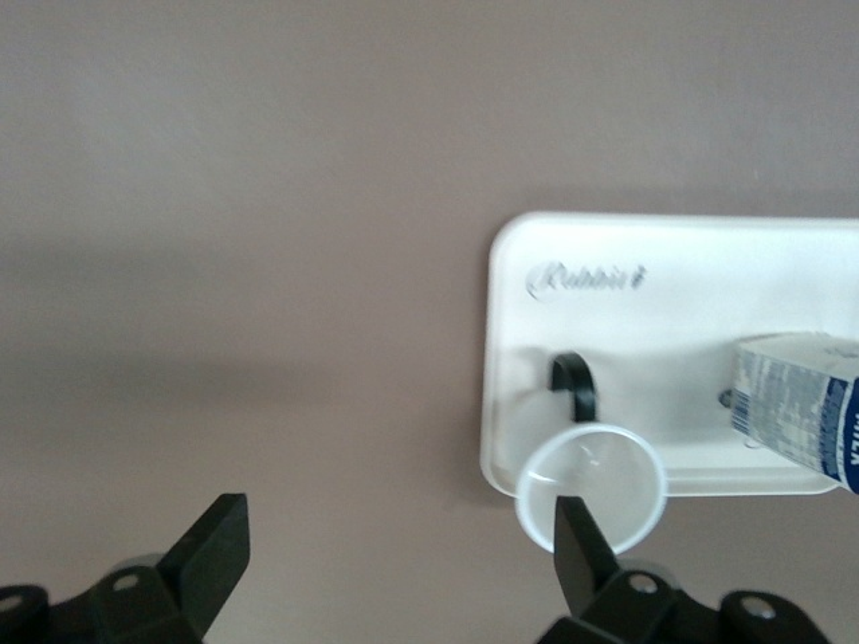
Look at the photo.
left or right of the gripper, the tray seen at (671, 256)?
right
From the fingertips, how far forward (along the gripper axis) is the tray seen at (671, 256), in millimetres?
about 229 mm
